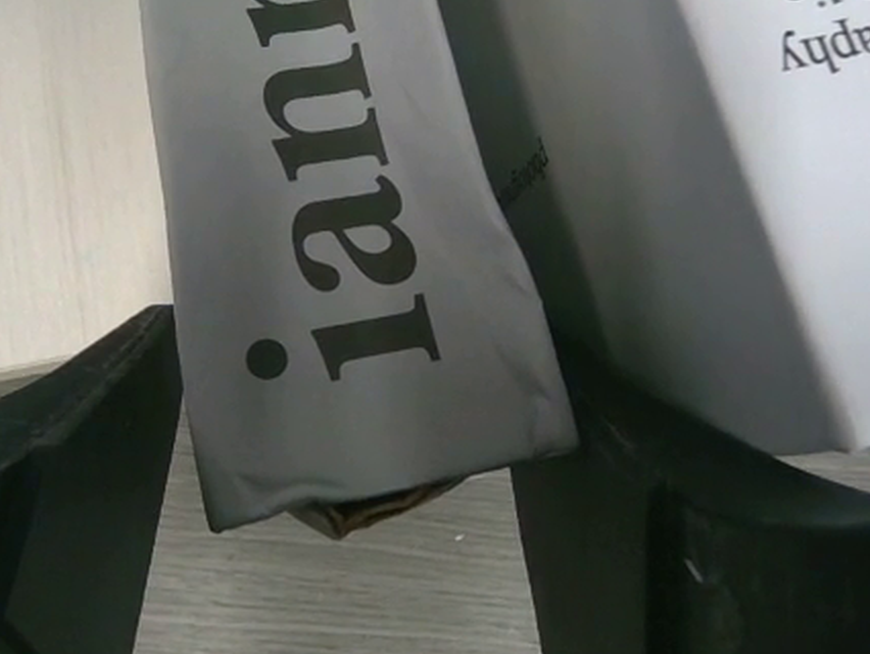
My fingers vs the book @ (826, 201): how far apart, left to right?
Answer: right by 47 mm
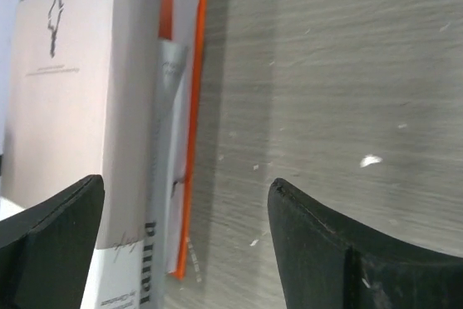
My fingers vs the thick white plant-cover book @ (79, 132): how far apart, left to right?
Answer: left by 72 mm
